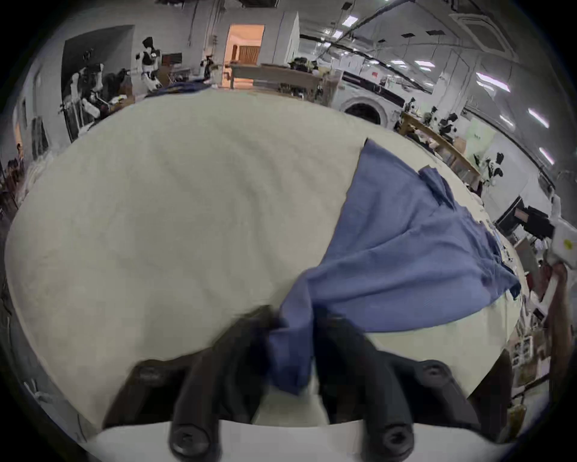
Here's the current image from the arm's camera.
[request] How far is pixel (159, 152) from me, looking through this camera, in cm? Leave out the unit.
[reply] 18.9
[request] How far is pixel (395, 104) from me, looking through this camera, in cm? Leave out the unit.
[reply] 95.1
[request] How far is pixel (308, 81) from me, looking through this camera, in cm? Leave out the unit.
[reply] 100.3
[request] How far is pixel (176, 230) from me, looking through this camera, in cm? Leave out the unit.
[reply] 12.8
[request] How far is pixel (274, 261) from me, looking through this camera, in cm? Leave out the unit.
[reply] 13.5
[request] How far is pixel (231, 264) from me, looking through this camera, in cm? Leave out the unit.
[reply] 12.3
